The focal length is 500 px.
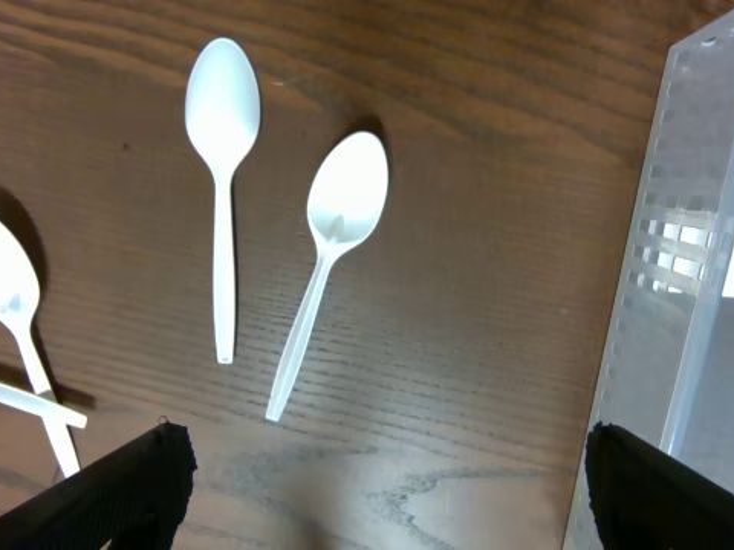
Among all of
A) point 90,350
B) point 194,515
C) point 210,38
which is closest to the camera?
point 210,38

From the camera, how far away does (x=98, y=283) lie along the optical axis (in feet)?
0.90

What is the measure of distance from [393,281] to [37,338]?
0.20m

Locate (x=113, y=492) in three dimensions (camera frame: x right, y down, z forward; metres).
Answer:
(-0.038, 0.033, 0.075)

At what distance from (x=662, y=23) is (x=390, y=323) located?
0.682ft

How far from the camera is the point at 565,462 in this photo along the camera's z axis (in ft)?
0.96

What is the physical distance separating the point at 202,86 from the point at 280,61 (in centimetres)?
4.0

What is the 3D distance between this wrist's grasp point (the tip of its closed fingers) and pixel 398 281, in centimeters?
18.0

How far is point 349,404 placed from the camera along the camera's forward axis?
28.6 centimetres

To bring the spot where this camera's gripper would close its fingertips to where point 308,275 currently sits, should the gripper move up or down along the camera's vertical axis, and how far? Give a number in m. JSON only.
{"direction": "up", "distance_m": 0.034}

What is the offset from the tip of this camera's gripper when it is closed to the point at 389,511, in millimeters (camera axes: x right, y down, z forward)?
(11, 110, 205)

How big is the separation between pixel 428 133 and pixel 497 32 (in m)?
0.06

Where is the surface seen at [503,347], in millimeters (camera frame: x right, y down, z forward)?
(78, 41, 278)

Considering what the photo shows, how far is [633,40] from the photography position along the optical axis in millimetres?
245

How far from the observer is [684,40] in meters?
0.24

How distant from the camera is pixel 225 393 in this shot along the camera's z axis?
286 millimetres

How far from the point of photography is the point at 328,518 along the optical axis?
0.30 m

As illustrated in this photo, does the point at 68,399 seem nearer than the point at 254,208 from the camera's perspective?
No

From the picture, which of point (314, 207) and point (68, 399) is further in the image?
point (68, 399)

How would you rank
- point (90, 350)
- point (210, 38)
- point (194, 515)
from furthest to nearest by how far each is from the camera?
point (194, 515) > point (90, 350) > point (210, 38)

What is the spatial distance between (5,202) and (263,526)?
0.23 m

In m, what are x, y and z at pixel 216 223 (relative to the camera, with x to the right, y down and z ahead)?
(-0.079, -0.027, 0.265)

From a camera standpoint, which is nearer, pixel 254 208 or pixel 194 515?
pixel 254 208

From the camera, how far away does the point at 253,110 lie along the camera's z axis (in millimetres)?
250

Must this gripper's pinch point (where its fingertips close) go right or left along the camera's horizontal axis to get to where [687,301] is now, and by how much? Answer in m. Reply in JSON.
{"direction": "right", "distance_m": 0.131}

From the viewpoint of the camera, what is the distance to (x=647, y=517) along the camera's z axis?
0.239 feet

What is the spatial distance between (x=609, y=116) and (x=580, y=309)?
104 mm
